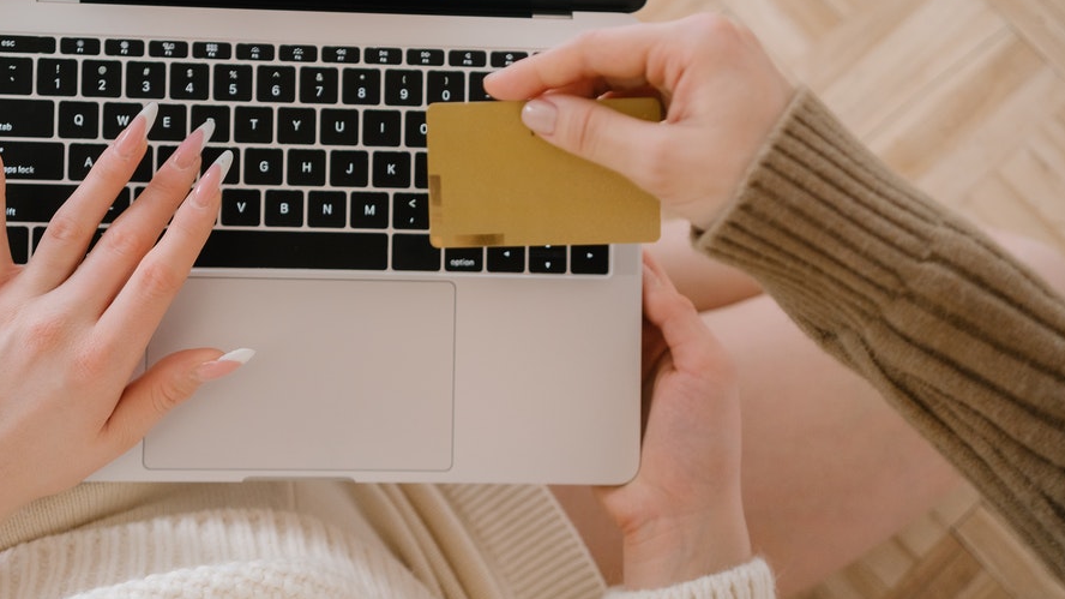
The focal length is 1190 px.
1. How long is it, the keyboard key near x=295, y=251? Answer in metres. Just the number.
0.079
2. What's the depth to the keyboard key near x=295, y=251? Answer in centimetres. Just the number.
50.7
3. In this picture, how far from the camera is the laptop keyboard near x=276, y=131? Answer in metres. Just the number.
0.509
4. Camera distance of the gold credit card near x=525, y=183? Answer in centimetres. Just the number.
48.0
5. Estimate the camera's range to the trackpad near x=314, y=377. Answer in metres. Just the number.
0.511
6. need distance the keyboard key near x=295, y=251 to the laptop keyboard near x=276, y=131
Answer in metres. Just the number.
0.052
